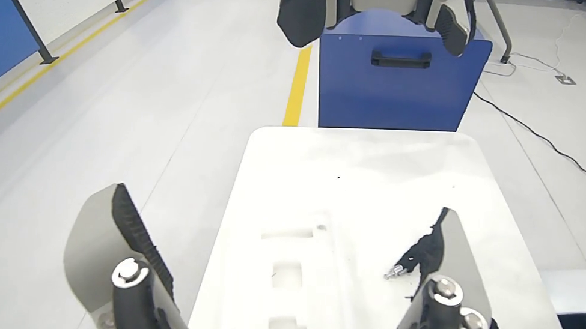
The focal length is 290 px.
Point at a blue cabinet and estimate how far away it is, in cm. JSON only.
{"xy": [396, 101], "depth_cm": 78.2}
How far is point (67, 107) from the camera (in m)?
2.122
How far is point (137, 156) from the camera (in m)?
1.684
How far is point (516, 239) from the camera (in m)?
0.536
